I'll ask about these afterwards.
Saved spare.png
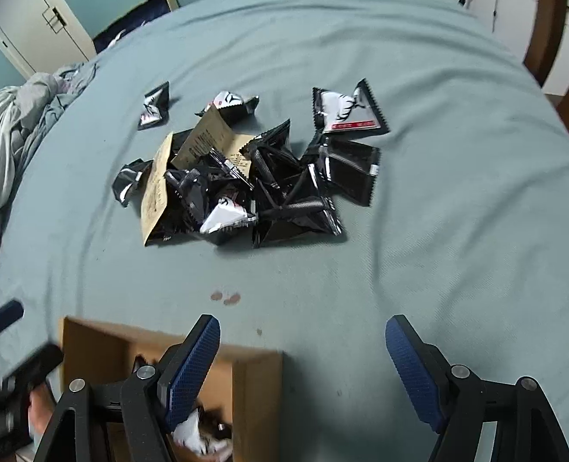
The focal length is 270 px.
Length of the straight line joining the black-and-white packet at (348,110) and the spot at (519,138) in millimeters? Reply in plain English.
Looks like 203 mm.
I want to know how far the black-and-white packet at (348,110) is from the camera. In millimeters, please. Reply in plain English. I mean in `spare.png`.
Somewhere near 215 mm.
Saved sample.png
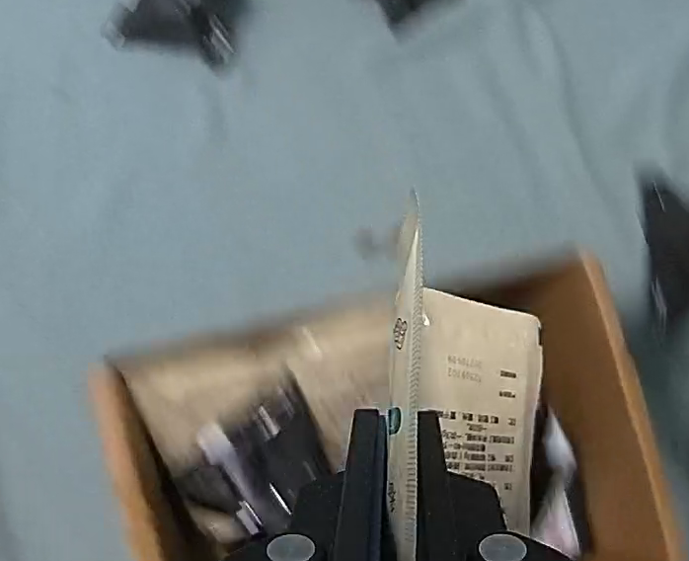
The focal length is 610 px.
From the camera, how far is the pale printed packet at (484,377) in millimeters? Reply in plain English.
139 mm, roughly.
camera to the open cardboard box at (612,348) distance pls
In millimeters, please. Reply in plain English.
I'd estimate 198 mm.
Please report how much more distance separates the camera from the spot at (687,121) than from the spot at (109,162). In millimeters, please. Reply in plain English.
By about 69 mm.
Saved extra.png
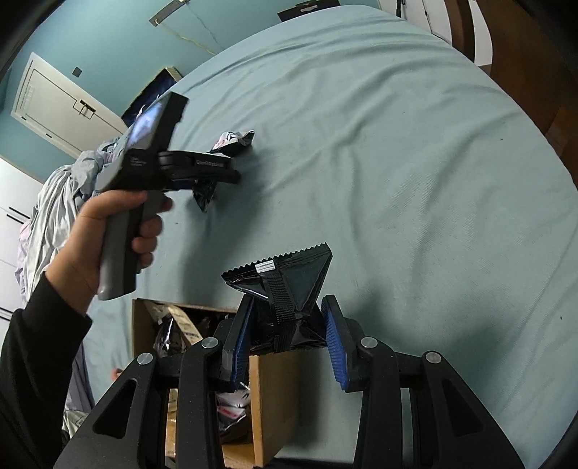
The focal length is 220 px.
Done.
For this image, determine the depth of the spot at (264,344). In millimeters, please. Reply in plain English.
I'd say 105 mm.
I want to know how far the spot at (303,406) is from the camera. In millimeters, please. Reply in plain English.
Roughly 168 mm.
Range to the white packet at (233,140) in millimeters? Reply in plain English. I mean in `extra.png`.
Close to 274 mm.
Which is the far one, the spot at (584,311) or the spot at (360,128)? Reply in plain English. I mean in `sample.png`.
The spot at (360,128) is the more distant one.
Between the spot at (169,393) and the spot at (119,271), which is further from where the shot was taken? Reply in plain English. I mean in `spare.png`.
The spot at (119,271) is farther.
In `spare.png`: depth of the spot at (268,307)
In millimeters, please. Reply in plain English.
It's 198 mm away.
